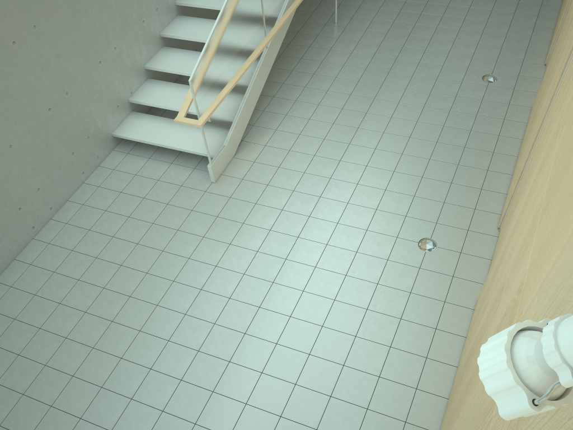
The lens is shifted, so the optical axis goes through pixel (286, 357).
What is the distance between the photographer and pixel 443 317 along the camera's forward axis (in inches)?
171

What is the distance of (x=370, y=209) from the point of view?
5117mm

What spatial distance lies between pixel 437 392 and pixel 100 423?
287 cm

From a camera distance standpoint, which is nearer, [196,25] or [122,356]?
[122,356]

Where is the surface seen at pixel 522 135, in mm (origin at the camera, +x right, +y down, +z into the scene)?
(2752, -2585, 5534)

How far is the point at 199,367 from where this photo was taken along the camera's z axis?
4280 mm

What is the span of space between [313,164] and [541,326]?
5.43 m

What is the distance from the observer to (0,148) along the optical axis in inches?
183

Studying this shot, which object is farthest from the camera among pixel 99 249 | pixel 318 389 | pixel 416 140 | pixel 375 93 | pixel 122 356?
pixel 375 93

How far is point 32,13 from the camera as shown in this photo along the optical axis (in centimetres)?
454

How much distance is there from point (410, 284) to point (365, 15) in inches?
206

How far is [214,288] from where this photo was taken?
4.74 m

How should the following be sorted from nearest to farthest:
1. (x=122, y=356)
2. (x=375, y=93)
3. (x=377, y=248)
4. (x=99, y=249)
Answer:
(x=122, y=356) < (x=377, y=248) < (x=99, y=249) < (x=375, y=93)

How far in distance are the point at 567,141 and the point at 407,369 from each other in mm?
2301

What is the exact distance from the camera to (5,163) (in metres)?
4.74

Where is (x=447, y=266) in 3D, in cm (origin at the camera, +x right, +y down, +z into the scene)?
(157, -88, 463)

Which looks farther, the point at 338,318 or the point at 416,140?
the point at 416,140

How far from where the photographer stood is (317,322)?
174 inches

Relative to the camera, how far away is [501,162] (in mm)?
5332

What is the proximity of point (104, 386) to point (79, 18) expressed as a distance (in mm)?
3945

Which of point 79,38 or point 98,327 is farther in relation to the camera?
point 79,38

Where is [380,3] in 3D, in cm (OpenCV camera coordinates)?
(147, -550, 739)

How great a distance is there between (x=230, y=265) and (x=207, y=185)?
1299 mm
